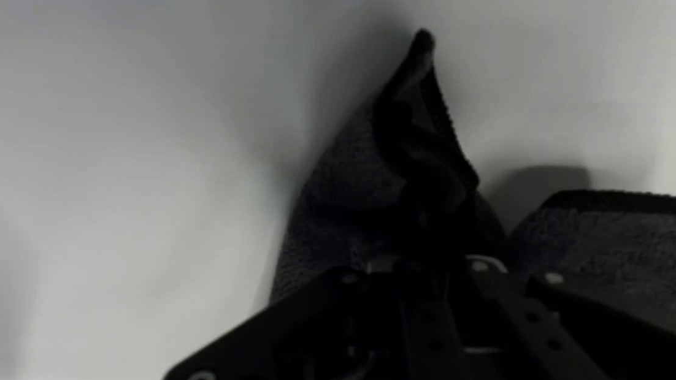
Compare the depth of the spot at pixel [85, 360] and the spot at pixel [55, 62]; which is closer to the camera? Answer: spot at pixel [55, 62]
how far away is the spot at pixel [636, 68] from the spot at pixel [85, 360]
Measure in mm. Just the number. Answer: 245
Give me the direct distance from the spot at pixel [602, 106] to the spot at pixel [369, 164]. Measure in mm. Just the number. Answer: 94
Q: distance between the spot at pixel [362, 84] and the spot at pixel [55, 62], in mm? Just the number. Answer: 105
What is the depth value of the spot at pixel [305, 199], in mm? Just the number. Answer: 160
